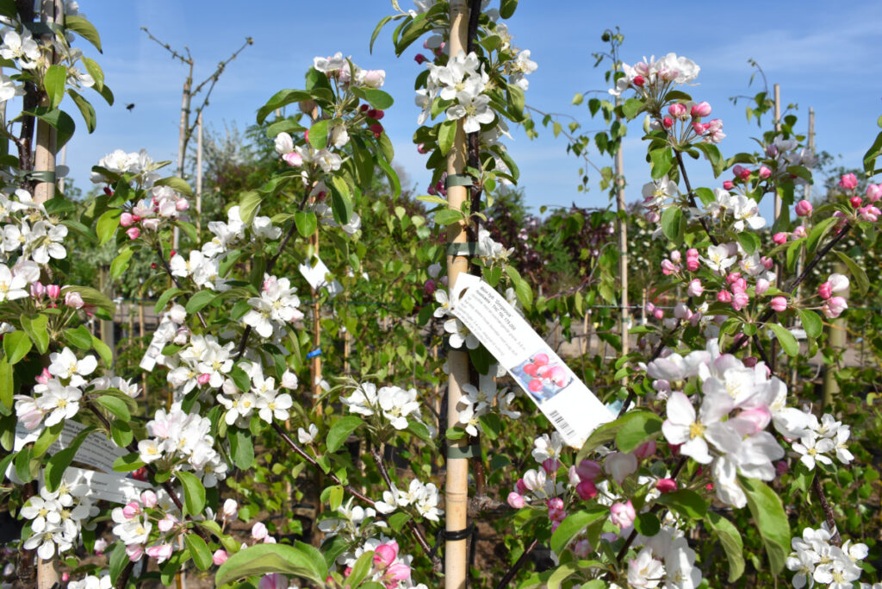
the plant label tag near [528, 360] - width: 4.1 cm
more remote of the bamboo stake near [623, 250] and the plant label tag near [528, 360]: the bamboo stake
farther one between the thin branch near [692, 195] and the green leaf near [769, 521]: the thin branch
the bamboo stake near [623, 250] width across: 1.6 cm
